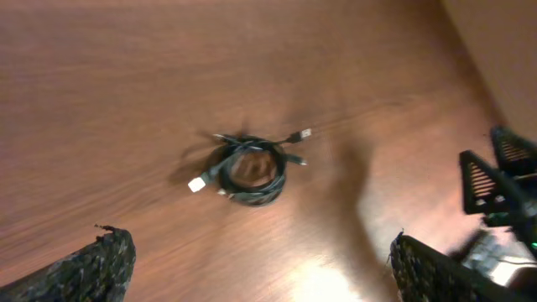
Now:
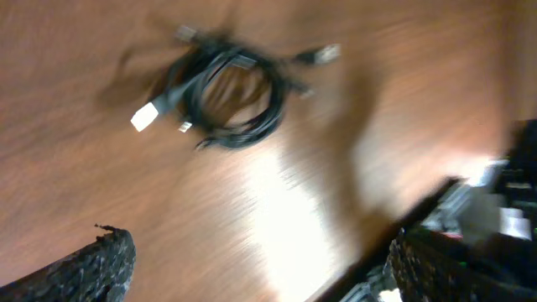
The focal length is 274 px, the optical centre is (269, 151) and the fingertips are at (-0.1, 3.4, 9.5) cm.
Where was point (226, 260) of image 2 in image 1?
[261, 300]
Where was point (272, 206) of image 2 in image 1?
[294, 254]
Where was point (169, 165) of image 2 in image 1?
[213, 219]
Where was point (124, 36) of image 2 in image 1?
[184, 143]
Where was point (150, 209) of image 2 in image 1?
[199, 253]
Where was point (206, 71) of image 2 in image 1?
[231, 156]
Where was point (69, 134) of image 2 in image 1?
[153, 201]
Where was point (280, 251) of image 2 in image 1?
[308, 296]
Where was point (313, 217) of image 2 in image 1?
[333, 266]
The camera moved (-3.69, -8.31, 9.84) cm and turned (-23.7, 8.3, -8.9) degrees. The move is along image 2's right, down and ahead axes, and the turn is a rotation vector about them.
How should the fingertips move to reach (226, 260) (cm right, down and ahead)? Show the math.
Same point in image 1: (261, 300)
Lens distortion: small
Without the rotation = (261, 300) rotated by (23.7, -8.3, 8.9) degrees = (211, 170)
Parallax in y = 170 - 260 = -90 px
Pixels from centre = 170 - 151 = 19 px
Depth = (focal length * move down - pixels from centre * move ahead) / parallax = (274 * (-8.31) - 19 * 9.84) / (-90) = (-2276.94 - 186.96) / (-90) = -2463.9 / (-90) = 27.4 cm
Right of the camera = (x - centre x) * depth / focal length = (226 - 269) * 27.4 / 274 = -4.3 cm
Down from the camera = (y - centre y) * depth / focal length = (260 - 151) * 27.4 / 274 = 10.9 cm
From the fingertips = (right, down, depth) - fingertips = (-4.3, 10.9, 27.4) - (-0.1, 3.4, 9.5) = (-4.2, 7.5, 17.9) cm
Between the fingers? no
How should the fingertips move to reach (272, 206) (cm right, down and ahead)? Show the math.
Same point in image 1: (294, 254)
Lens distortion: small
Without the rotation = (294, 254) rotated by (23.7, -8.3, 8.9) degrees = (247, 136)
Parallax in y = 136 - 206 = -70 px
Pixels from centre = 136 - 151 = -15 px
Depth = (focal length * move down - pixels from centre * move ahead) / parallax = (274 * (-8.31) - (-15) * 9.84) / (-70) = (-2276.94 - (-147.6)) / (-70) = -2129.34 / (-70) = 30.4 cm
Right of the camera = (x - centre x) * depth / focal length = (272 - 269) * 30.4 / 274 = 0.3 cm
Down from the camera = (y - centre y) * depth / focal length = (206 - 151) * 30.4 / 274 = 6.1 cm
From the fingertips = (right, down, depth) - fingertips = (0.3, 6.1, 30.4) - (-0.1, 3.4, 9.5) = (0.4, 2.7, 20.9) cm
Between the fingers? no
